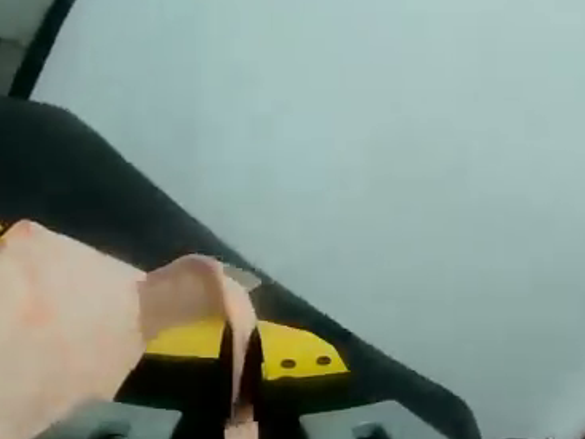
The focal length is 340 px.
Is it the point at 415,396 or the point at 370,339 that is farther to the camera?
the point at 370,339

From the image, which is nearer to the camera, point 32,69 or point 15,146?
point 15,146

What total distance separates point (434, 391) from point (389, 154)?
466mm

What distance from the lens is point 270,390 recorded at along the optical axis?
7.3 centimetres

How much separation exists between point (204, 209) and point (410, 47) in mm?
502

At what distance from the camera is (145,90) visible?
2.102ft

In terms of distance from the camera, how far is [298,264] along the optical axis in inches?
24.50

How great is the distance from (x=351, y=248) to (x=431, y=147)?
0.227m

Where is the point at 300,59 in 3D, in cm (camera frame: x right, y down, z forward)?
(2.0, -29.1, 56.6)

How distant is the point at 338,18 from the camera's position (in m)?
0.538

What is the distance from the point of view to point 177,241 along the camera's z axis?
20.96 inches

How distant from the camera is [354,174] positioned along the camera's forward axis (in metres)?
0.579

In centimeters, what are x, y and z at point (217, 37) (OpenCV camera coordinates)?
(-14.6, -36.5, 59.1)

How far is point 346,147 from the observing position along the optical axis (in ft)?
1.886

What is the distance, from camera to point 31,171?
1.283 ft

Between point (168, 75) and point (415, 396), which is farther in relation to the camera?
point (168, 75)

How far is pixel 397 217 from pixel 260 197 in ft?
0.830

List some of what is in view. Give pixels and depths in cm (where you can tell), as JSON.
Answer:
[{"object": "towel", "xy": [26, 344]}, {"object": "table", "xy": [74, 166], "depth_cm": 49.6}]
